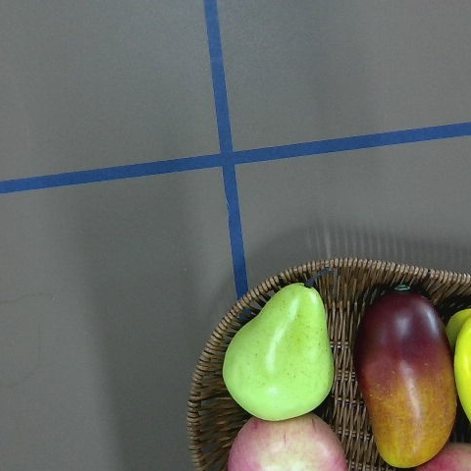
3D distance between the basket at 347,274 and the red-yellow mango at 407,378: 8 centimetres
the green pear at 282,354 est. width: 7 centimetres
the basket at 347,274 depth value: 32 centimetres
